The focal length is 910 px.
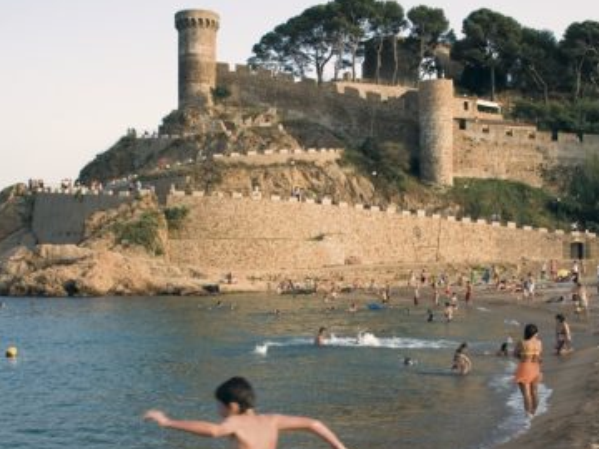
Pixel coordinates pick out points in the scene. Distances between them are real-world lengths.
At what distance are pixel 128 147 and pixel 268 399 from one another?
43.6 m

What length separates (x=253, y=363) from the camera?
69.0 ft

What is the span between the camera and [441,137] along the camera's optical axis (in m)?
53.0

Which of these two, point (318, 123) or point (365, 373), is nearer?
point (365, 373)

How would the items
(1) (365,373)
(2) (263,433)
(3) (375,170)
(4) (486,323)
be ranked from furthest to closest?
(3) (375,170) > (4) (486,323) > (1) (365,373) > (2) (263,433)

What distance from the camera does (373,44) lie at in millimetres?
65597

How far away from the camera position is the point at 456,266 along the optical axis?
45429mm

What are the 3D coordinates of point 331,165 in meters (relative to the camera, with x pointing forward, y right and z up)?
(52.35, 1.87, 3.39)

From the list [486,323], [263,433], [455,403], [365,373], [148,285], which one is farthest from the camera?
[148,285]

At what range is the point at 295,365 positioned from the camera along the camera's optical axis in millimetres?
20499

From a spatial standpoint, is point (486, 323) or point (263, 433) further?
point (486, 323)

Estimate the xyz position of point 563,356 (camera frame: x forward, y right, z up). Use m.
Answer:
(19.82, 5.84, -2.93)

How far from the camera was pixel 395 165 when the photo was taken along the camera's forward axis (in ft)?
174

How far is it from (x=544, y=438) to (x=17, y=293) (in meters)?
35.7

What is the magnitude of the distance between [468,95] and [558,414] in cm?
5187

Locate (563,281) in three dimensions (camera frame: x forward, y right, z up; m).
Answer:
(41.71, 12.26, -2.66)

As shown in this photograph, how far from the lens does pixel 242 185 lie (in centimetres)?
4879

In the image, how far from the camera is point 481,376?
17976 mm

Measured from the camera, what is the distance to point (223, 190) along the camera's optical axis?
156ft

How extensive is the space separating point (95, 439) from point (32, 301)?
91.8 feet

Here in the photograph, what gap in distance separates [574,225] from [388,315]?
2148 cm

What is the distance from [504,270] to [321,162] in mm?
12499

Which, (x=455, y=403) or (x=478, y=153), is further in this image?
(x=478, y=153)
